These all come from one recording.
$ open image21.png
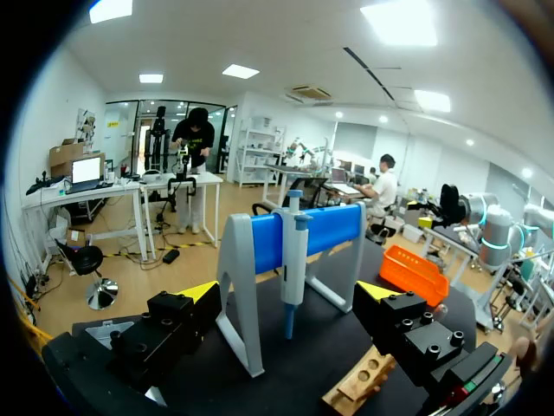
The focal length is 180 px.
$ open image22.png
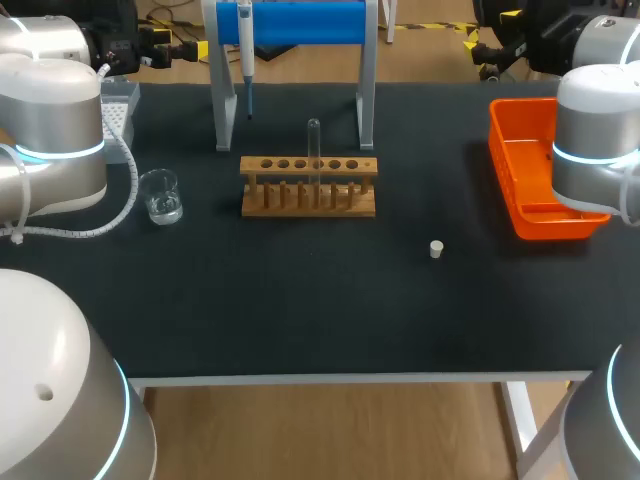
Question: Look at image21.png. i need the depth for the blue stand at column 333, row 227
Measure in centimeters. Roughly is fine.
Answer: The camera is 30 cm from the blue stand at column 333, row 227.

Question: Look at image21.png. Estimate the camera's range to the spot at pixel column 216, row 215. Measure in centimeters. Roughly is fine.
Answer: Somewhere near 174 cm.

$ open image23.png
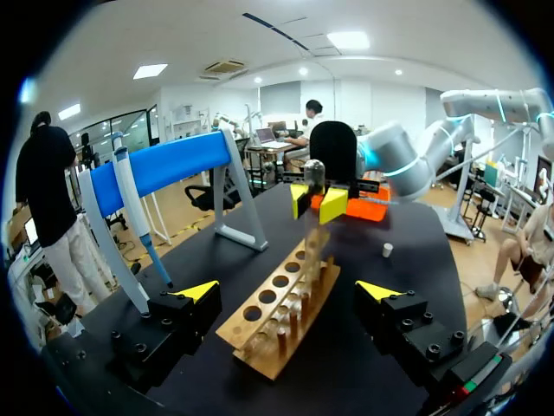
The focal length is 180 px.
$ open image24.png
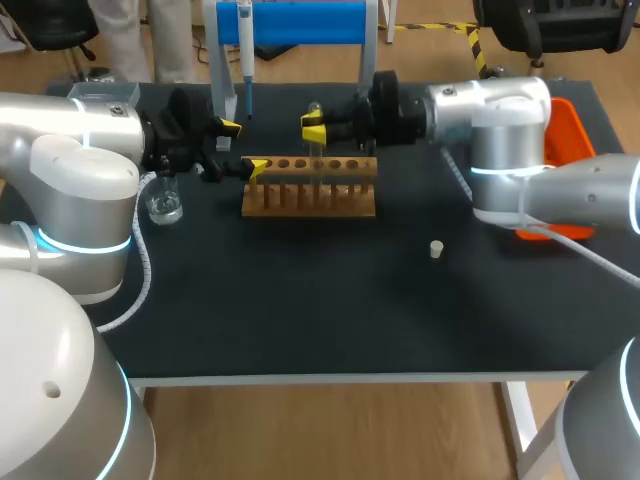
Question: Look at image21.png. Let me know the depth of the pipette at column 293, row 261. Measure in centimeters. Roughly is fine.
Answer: Maybe 21 cm.

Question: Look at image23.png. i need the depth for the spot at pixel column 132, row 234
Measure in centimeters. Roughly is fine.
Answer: About 188 cm from the camera.

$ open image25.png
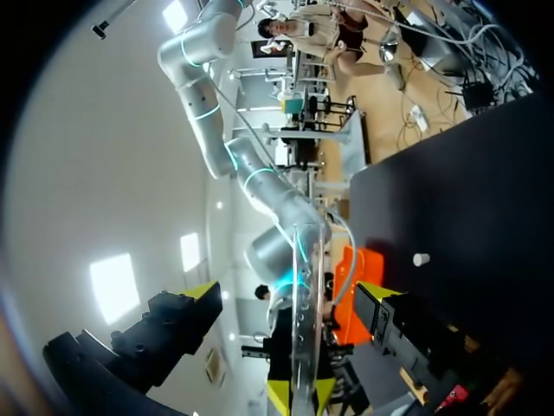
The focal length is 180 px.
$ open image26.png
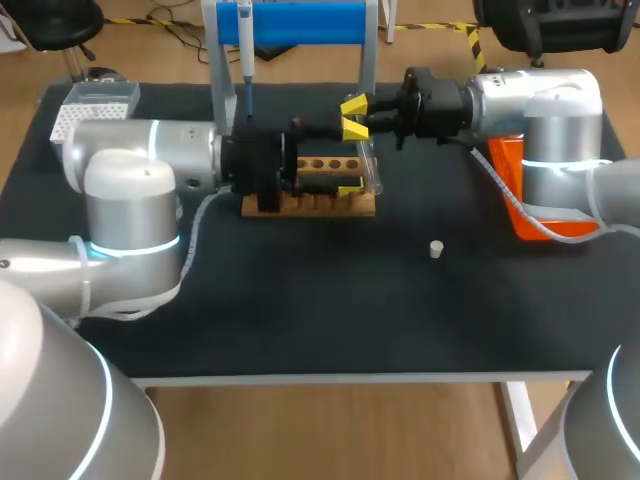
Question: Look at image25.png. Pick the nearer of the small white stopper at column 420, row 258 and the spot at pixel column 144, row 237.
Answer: That's the small white stopper at column 420, row 258.

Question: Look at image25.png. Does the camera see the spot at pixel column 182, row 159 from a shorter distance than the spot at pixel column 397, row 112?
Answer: no

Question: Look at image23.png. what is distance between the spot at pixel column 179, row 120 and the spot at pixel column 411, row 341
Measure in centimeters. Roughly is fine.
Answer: I get 505 cm.

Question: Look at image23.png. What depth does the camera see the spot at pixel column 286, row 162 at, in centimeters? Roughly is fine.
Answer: About 262 cm from the camera.

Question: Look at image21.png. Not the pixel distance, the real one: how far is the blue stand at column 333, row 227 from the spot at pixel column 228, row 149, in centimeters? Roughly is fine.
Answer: Roughly 564 cm.

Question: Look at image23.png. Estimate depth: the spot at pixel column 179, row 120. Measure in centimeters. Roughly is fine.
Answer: Somewhere near 354 cm.

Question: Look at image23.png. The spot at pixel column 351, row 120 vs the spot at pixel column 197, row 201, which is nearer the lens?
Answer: Going with the spot at pixel column 197, row 201.

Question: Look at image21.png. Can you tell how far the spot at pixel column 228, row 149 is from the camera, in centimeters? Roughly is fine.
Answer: It's 519 cm away.

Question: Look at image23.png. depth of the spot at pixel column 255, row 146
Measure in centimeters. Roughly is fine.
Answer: It's about 214 cm away.

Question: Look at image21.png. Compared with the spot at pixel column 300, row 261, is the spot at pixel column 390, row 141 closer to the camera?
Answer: no

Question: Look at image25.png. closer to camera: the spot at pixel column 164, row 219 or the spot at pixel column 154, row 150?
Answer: The spot at pixel column 154, row 150 is closer.

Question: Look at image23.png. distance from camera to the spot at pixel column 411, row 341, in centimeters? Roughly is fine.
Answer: Close to 5 cm.

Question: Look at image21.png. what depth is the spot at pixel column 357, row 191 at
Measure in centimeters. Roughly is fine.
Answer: It's roughly 229 cm from the lens.

